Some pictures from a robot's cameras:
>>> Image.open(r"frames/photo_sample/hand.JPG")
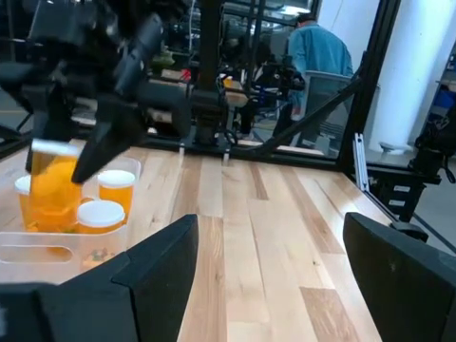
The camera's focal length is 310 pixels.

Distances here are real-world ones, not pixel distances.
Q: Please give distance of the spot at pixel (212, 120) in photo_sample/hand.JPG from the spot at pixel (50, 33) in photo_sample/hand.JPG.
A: 0.484m
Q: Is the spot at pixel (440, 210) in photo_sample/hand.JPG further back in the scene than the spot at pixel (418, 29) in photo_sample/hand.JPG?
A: no
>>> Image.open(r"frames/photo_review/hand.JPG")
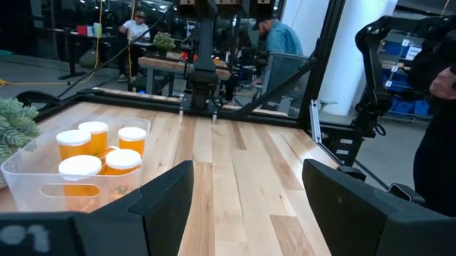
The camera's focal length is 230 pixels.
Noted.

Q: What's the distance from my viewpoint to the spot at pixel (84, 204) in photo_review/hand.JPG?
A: 0.266m
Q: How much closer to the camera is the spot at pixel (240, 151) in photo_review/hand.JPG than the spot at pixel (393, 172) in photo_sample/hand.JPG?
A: 0.202m
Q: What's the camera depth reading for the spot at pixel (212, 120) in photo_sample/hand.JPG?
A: 0.727m
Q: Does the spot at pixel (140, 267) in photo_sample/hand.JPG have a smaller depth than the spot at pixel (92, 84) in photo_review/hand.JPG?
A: yes
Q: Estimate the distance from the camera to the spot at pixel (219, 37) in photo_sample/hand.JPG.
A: 0.628m
